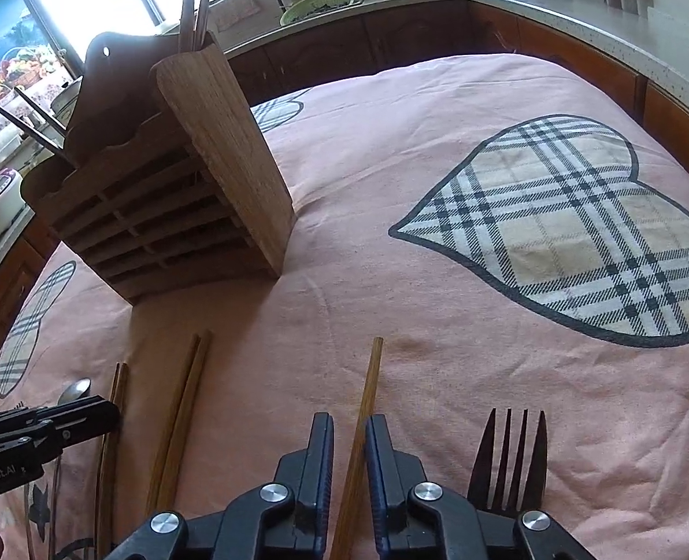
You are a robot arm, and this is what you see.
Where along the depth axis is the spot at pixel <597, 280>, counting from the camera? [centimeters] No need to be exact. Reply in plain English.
Estimated at 14 centimeters.
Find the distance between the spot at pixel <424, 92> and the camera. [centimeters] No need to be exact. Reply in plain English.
It's about 33 centimeters away.
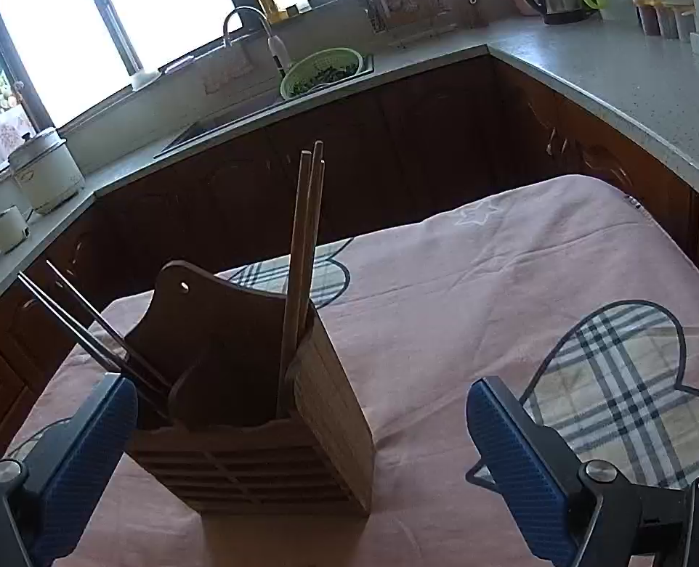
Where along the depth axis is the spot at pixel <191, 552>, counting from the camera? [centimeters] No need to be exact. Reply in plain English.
Estimated at 28 centimeters.
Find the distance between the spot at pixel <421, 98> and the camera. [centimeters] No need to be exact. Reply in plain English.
It's about 122 centimeters away.
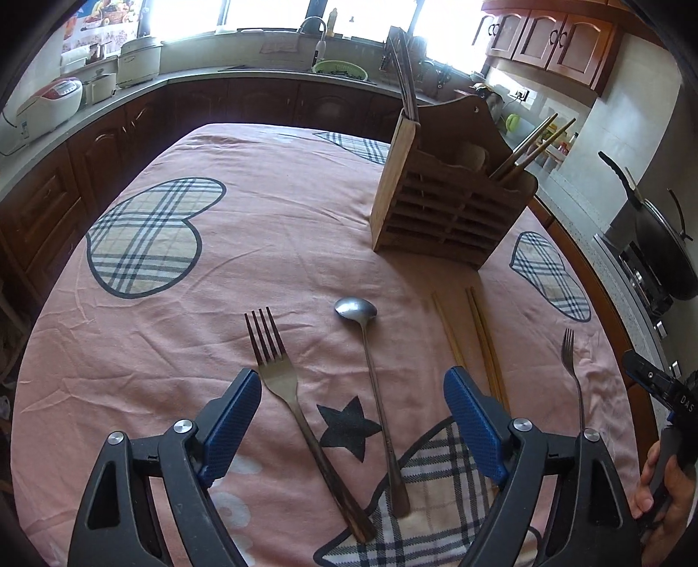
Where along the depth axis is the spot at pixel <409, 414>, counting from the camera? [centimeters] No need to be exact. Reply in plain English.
Estimated at 18 centimeters.
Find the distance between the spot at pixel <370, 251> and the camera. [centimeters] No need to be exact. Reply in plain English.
It's about 28 centimeters away.
